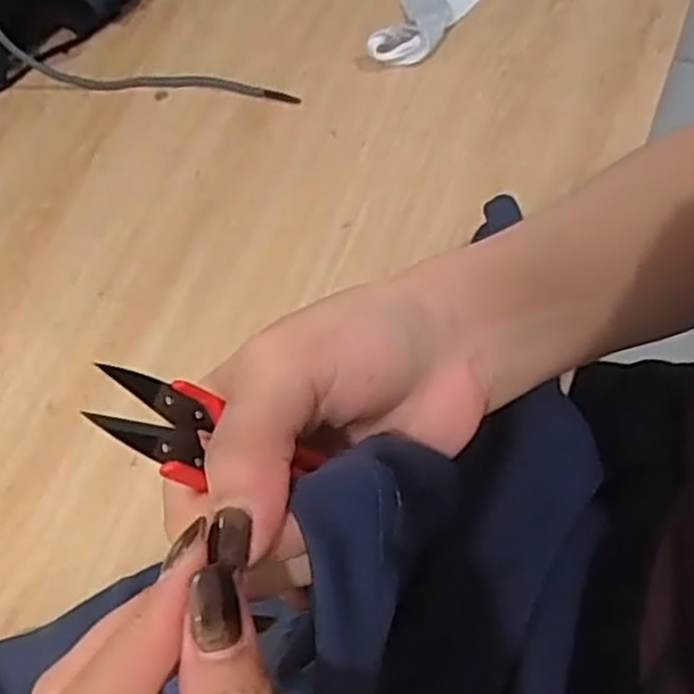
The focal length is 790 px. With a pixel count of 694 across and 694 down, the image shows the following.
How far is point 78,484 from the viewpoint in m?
0.45

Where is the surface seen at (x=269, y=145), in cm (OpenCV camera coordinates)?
(-5.7, -13.7, 57.7)

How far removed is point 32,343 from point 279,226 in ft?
0.59

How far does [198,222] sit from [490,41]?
0.833 ft

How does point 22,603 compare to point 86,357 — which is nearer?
point 22,603

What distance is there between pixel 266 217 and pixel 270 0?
0.21 meters

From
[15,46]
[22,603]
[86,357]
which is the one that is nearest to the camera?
[22,603]

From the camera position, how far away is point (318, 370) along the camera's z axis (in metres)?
0.20

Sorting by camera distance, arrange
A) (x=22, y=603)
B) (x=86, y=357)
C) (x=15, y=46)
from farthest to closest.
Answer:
(x=15, y=46) → (x=86, y=357) → (x=22, y=603)

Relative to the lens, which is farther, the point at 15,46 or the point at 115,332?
the point at 15,46

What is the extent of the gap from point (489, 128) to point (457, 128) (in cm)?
2.2

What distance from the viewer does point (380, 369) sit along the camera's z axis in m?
0.21

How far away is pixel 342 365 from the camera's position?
0.20 m

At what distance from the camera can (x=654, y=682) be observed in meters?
0.34

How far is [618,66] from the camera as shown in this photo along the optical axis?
0.61 m

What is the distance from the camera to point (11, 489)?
1.468 feet

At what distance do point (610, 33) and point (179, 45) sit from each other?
12.45 inches

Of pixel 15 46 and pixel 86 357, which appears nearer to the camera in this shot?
pixel 86 357

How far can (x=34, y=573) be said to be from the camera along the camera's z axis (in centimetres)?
42.2

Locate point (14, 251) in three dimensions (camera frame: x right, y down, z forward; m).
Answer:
(-0.227, -0.062, 0.535)

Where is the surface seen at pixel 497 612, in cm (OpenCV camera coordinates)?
(7.2, 13.1, 37.9)

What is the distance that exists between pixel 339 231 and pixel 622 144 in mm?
203

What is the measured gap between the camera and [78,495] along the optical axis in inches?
17.56
